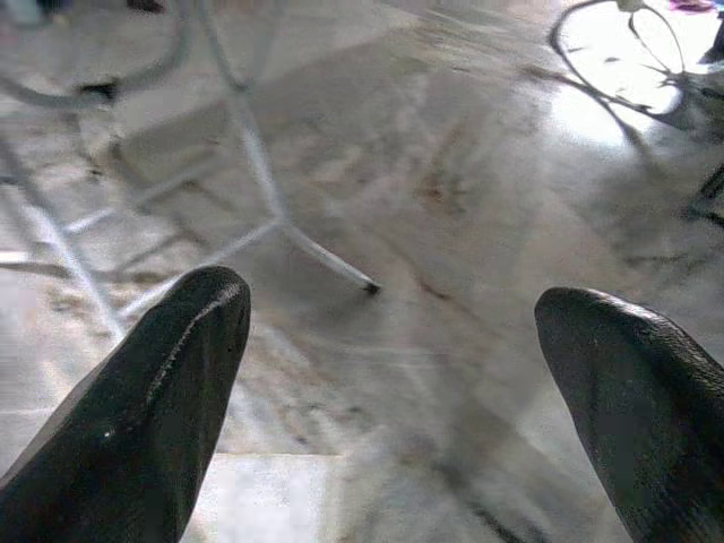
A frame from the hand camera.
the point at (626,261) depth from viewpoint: 103.5 cm
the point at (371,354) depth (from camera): 84.1 cm
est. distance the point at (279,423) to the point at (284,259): 33.1 cm
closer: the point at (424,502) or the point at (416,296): the point at (424,502)
